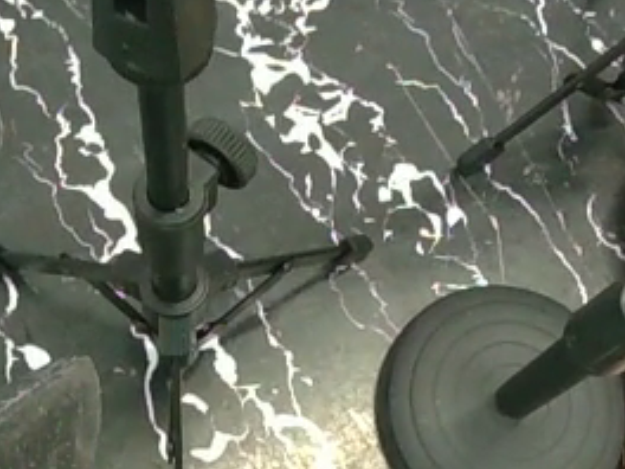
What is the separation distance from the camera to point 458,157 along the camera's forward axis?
44.6 cm

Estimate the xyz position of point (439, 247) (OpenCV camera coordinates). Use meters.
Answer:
(0.059, 0.006, 0.427)

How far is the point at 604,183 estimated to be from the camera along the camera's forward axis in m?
0.450

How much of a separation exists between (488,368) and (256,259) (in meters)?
0.109

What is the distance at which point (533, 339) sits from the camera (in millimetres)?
396

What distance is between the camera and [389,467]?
0.386m

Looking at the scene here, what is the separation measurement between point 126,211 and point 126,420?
93mm

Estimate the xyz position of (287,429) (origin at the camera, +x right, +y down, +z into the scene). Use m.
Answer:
(-0.010, 0.082, 0.388)

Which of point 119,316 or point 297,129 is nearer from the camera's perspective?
point 119,316

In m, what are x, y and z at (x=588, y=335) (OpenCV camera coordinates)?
(0.086, 0.031, 0.282)

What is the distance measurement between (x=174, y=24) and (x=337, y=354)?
0.851 feet

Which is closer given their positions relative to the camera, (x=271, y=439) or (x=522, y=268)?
(x=271, y=439)

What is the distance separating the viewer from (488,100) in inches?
18.13

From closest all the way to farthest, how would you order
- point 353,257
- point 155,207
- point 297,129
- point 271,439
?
point 155,207
point 271,439
point 353,257
point 297,129

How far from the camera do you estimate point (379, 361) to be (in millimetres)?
403

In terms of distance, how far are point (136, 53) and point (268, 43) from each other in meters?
0.295

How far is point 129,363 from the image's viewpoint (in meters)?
0.392

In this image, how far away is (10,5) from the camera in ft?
1.481

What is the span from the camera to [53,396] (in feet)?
0.431

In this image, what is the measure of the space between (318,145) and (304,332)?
0.301ft

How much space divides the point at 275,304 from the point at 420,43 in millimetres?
157

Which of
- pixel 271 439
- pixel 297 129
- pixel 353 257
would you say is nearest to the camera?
pixel 271 439
